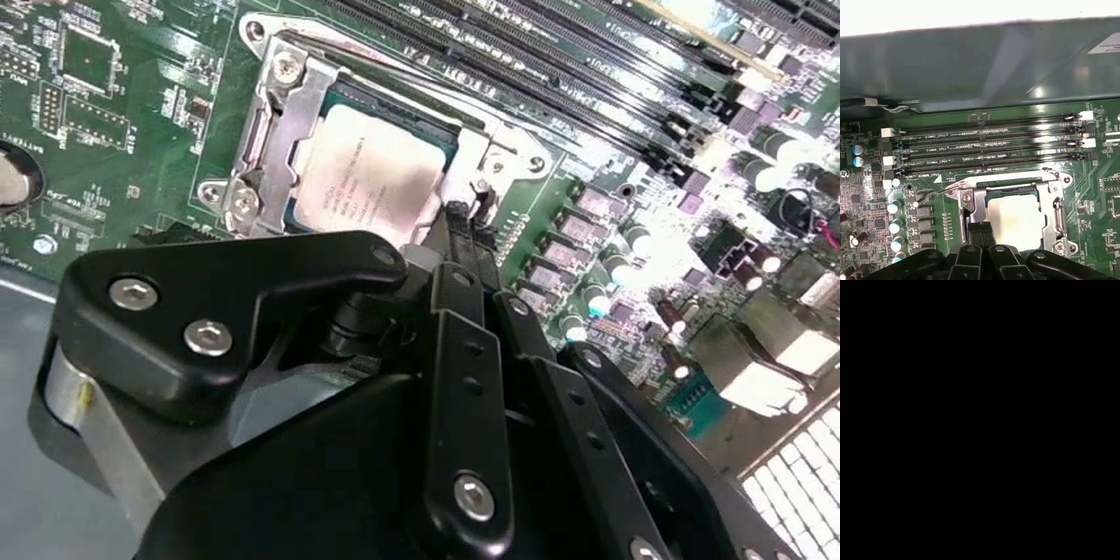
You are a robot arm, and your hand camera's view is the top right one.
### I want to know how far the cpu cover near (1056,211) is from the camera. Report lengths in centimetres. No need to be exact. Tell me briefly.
About 18 centimeters.

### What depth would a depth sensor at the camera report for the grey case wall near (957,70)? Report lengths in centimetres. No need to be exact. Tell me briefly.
The camera is 10 centimeters from the grey case wall near (957,70).

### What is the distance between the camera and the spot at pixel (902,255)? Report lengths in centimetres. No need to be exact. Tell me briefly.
I'd say 18 centimeters.

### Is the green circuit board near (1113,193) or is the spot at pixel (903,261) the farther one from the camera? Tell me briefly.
The farther one is the green circuit board near (1113,193).

